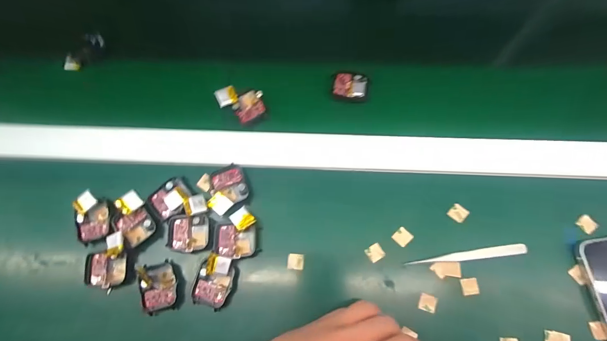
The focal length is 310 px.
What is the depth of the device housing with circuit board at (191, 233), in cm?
31.8
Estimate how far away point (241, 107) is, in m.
0.347
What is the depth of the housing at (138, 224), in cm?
32.0
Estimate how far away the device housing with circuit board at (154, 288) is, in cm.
30.5
